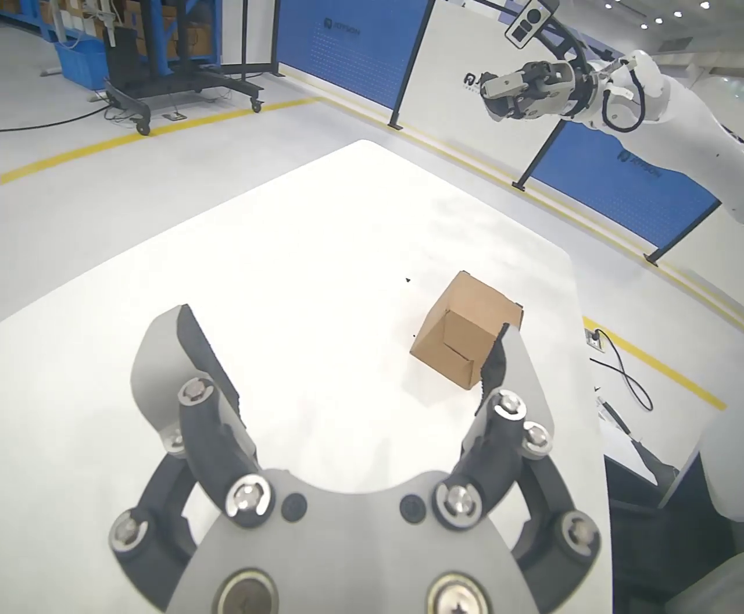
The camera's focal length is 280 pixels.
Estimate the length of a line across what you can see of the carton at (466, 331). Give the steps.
Real size ≈ 11.1 cm
Edges: (439, 373), (494, 289)
Size in pixels = √((494 − 439)² + (373 − 289)²) = 100 px
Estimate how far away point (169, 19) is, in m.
1.812
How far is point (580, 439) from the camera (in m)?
0.324
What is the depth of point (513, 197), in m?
2.463
